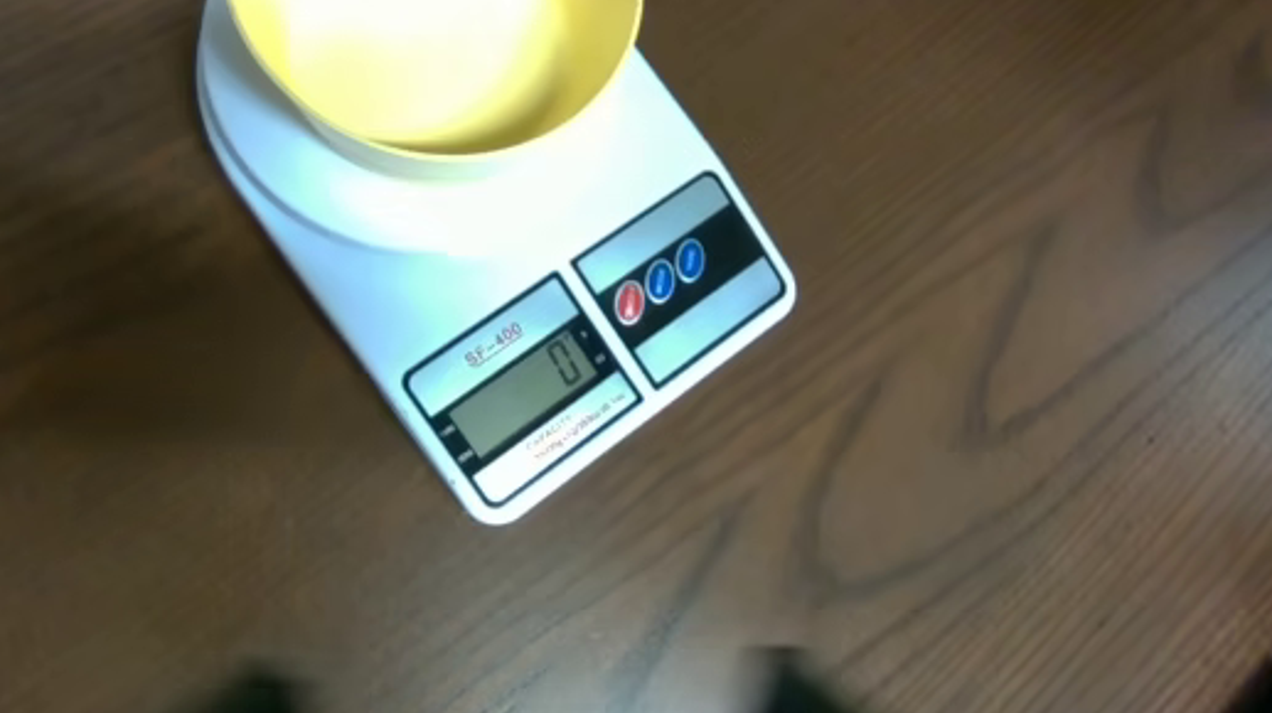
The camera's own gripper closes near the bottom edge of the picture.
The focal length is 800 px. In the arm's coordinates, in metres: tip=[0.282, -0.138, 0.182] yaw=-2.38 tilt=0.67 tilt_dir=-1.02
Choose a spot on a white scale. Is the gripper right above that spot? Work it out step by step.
White scale: at (540, 291)
Spot straight below the gripper: (441, 621)
Error right in the picture: about 0.030 m
Error up in the picture: about 0.114 m
Picture right, in the arm's axes = (cos(yaw), sin(yaw)) = (cos(-2.38), sin(-2.38)) = (-0.724, -0.690)
Picture up, in the arm's axes = (-sin(yaw), cos(yaw)) = (0.690, -0.724)
Move = error right * picture right + error up * picture up = 0.030 * (-0.724, -0.690) + 0.114 * (0.690, -0.724) = (0.057, -0.103) m
Goal = tip + move = (0.282, -0.138) + (0.057, -0.103) = (0.339, -0.241) m
Distance to move = sqrt(0.057^2 + (-0.103)^2) = 0.118 m
Lined up (within 0.02 m)? 0.118 >= 0.02, so no
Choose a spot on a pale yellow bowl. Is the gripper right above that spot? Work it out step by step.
Pale yellow bowl: at (441, 67)
Spot straight below the gripper: (441, 621)
Error right in the picture: about -0.008 m
Error up in the picture: about 0.182 m
Picture right, in the arm's axes = (cos(yaw), sin(yaw)) = (cos(-2.38), sin(-2.38)) = (-0.724, -0.690)
Picture up, in the arm's axes = (-sin(yaw), cos(yaw)) = (0.690, -0.724)
Move = error right * picture right + error up * picture up = -0.008 * (-0.724, -0.690) + 0.182 * (0.690, -0.724) = (0.131, -0.126) m
Goal = tip + move = (0.282, -0.138) + (0.131, -0.126) = (0.413, -0.264) m
Distance to move = sqrt(0.131^2 + (-0.126)^2) = 0.182 m
Lined up (within 0.02 m)? 0.182 >= 0.02, so no
